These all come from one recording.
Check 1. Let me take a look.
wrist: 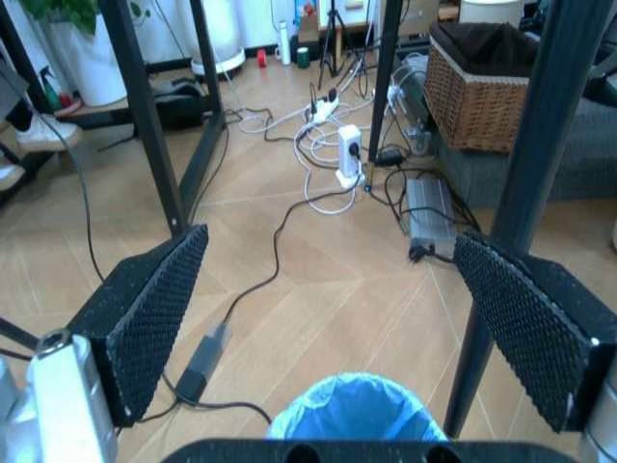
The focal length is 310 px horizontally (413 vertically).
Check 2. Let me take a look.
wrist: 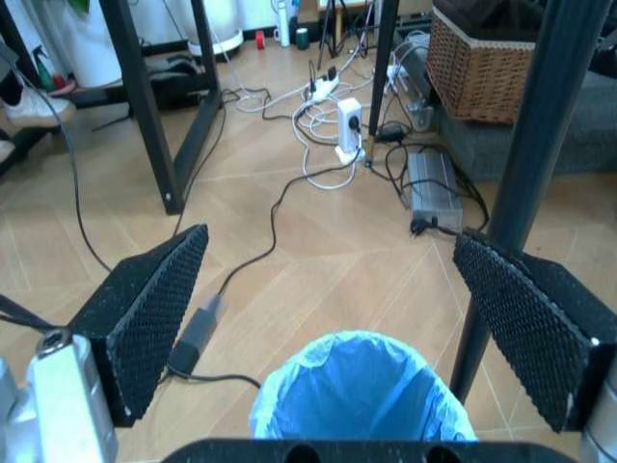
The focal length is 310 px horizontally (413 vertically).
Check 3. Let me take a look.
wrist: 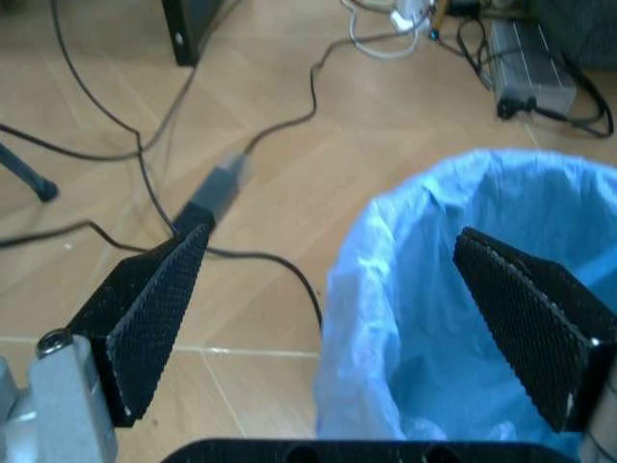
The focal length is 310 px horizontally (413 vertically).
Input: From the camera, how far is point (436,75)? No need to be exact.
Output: 0.8 m
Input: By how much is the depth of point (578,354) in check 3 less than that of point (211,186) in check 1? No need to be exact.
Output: 1.3 m
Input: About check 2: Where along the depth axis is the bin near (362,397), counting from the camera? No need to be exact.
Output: 0.5 m
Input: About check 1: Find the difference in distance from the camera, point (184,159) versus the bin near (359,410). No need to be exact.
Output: 1.1 m
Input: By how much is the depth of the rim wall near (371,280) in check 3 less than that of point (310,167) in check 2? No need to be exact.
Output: 1.0 m
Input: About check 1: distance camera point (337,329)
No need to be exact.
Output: 0.8 m
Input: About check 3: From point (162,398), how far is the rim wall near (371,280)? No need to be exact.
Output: 0.3 m
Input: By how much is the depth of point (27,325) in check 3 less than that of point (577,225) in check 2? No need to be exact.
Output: 0.4 m
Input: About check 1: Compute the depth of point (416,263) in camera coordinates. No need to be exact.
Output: 0.9 m
